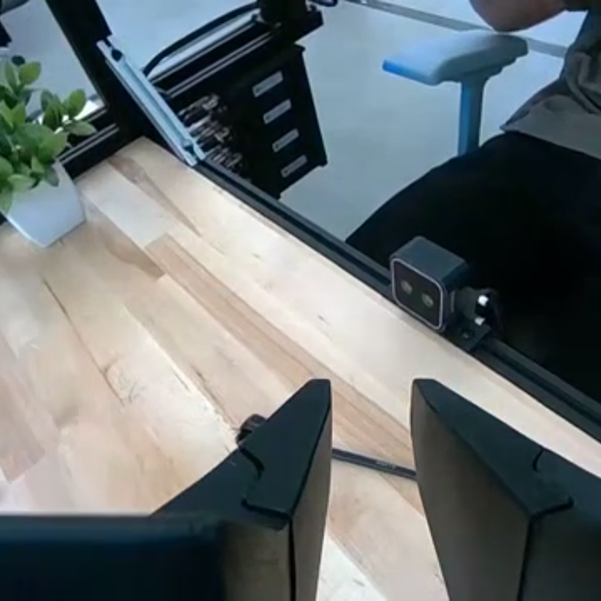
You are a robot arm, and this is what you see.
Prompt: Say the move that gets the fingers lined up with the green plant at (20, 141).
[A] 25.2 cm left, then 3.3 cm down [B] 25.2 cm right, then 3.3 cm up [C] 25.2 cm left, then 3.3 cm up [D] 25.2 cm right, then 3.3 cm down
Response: [C]

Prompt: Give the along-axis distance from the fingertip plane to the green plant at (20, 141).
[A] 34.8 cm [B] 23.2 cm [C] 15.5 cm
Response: [A]

